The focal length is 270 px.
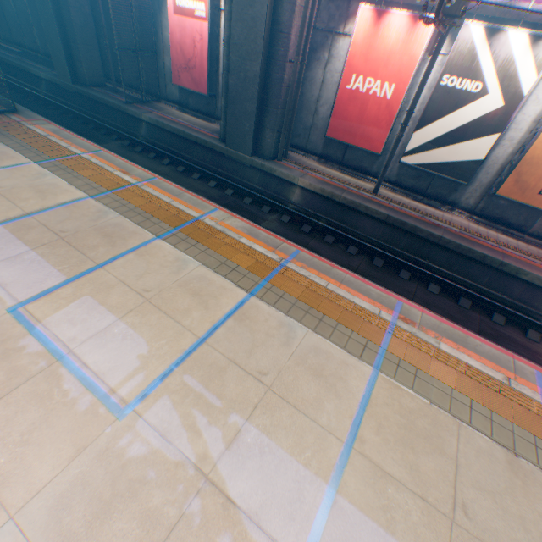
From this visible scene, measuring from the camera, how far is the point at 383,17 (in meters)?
9.37

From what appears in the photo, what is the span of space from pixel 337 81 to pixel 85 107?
15.7 meters

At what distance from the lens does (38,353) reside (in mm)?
4406

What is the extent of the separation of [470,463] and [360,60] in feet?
41.2

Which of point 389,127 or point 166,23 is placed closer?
point 389,127

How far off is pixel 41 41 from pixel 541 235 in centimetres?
3409

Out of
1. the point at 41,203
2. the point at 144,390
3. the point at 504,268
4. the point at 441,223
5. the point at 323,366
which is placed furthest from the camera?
the point at 441,223

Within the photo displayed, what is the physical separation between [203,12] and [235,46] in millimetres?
4175

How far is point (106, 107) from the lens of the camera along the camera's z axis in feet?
53.7

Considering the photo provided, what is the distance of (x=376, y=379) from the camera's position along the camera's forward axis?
5039mm

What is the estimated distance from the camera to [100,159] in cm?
1001

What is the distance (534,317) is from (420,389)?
745cm

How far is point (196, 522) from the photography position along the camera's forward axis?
323cm

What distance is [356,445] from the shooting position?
4.14m

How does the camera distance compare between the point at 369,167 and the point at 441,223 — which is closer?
the point at 441,223

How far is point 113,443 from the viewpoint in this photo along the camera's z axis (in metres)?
3.68

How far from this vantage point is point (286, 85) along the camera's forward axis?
1105 cm

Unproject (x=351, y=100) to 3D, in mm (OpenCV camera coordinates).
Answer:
(3308, -6981, 11086)

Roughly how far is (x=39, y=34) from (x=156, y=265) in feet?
89.2

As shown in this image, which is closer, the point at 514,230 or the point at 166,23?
the point at 514,230

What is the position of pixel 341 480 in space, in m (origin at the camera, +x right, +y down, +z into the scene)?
(0.99, 2.93, 3.78)

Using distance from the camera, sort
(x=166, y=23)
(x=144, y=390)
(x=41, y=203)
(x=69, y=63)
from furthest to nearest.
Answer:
(x=69, y=63) > (x=166, y=23) > (x=41, y=203) > (x=144, y=390)

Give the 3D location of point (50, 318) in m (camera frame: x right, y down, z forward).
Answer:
(-3.99, 0.85, 4.91)
